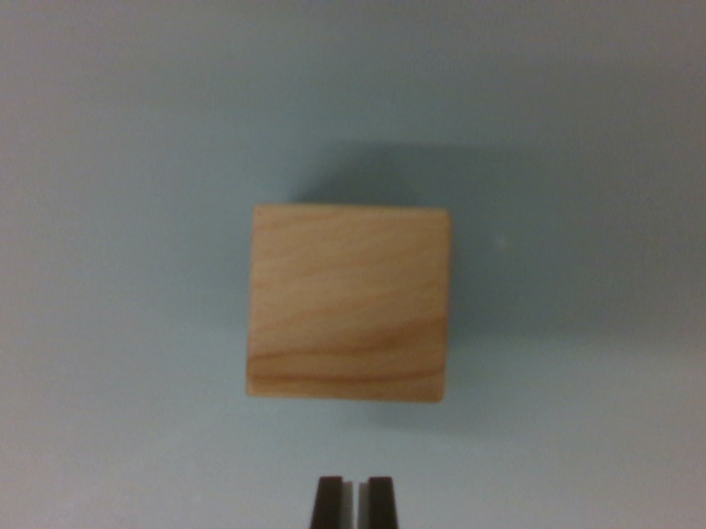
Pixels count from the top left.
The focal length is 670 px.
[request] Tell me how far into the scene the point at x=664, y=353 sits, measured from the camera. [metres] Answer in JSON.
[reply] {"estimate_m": 0.19}
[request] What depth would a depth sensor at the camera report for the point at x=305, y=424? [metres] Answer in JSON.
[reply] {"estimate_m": 0.19}
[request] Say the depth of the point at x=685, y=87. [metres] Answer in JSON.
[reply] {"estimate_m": 0.19}
